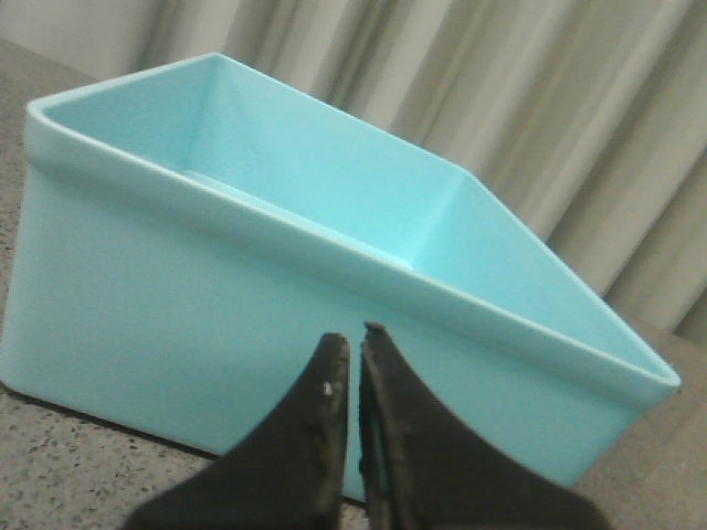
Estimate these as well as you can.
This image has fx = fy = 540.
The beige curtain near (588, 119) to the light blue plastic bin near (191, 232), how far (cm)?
62.3 cm
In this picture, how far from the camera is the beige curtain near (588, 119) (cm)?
66.9 cm
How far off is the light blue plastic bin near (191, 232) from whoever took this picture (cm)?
16.4 cm
